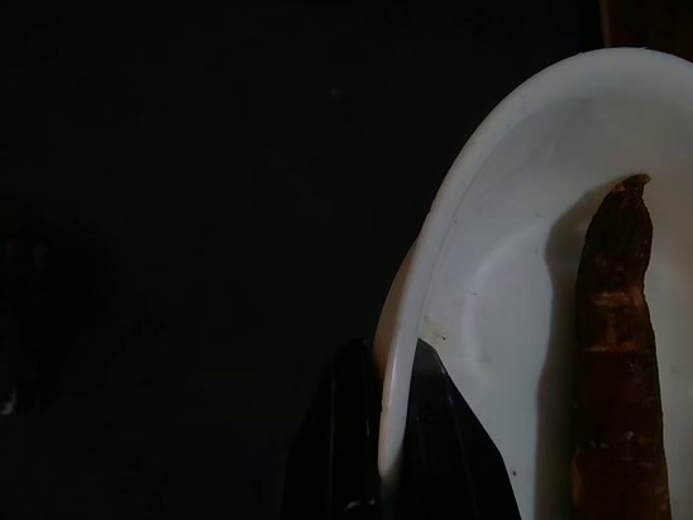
[request] Straight-line distance, the surface at (x=191, y=80) to the surface at (x=645, y=452)? Report lengths in centimetres. Roughly is fine. Number only.
[reply] 40
[request] Straight-line distance, the surface at (x=617, y=454) to the white plate seen at (x=496, y=296)? Report lengths in centimetres. Roughly is fine. Number only.
[reply] 4
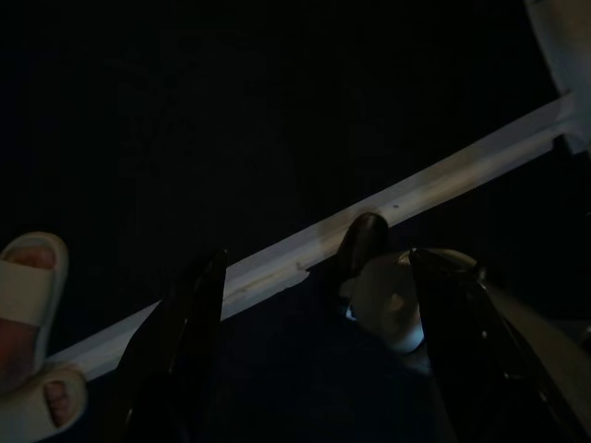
[request] Straight-line distance, the white sandal seen at (x=27, y=277) to the surface at (x=143, y=255)? Report lengths in centimetres. Roughly is fine. Number only.
[reply] 18
[request] Straight-line distance, the surface at (x=316, y=301) to the surface at (x=270, y=319)? Report lengths in centimetres. Roughly is fine. Number only.
[reply] 8
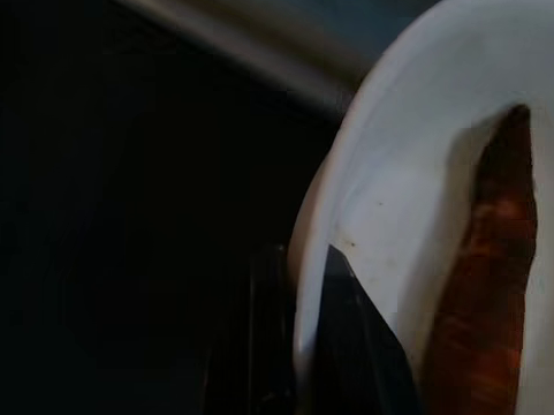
[request] Straight-line distance, the surface at (x=295, y=276) to the plate seen at (x=411, y=185)? Report lengths in centimetres. Roughly is fine. Number only.
[reply] 6
[request] Straight-line distance, the food seen at (x=486, y=287) to the surface at (x=391, y=254)? Report lengths in centimetres. Roughly is fine. Number only.
[reply] 3
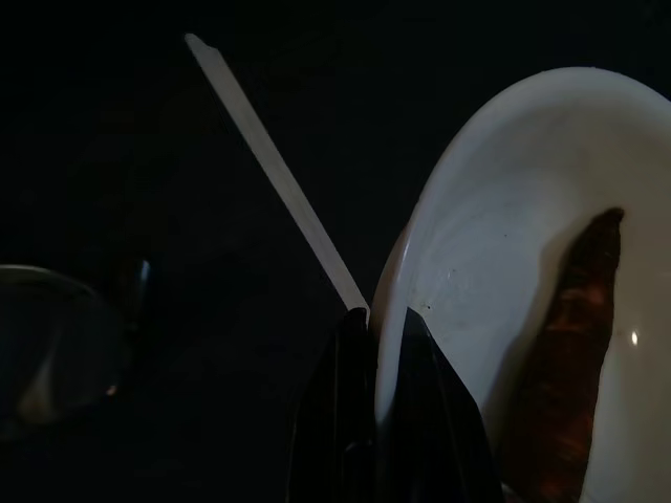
[request] Straight-line distance, the surface at (x=584, y=223) to the surface at (x=479, y=239)? Report lengths in centimetres. Roughly is fine. Number only.
[reply] 4
[request] Straight-line distance, the surface at (x=393, y=374) to the white bowl seen at (x=546, y=272)? Report lengths in centimetres. Roughly is fine. Number only.
[reply] 9
